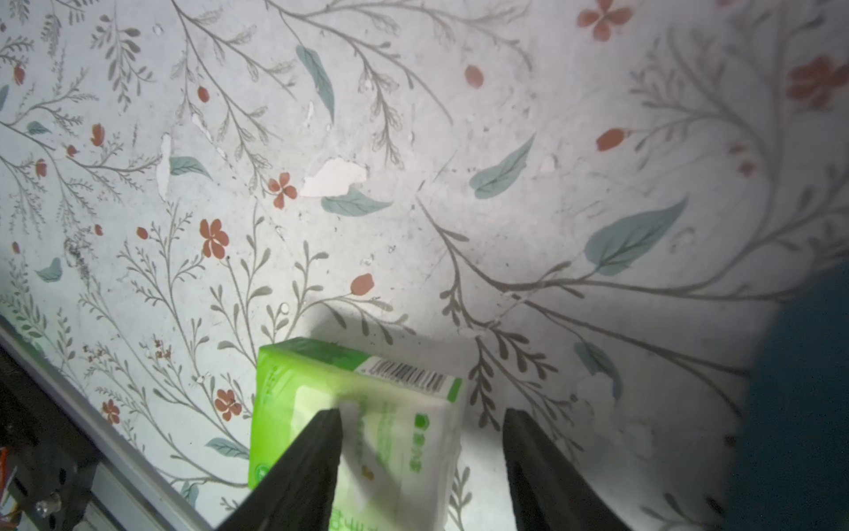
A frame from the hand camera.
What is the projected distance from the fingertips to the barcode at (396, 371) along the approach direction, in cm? It's 1.7 cm.
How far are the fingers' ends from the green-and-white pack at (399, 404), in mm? Something like 13 mm.
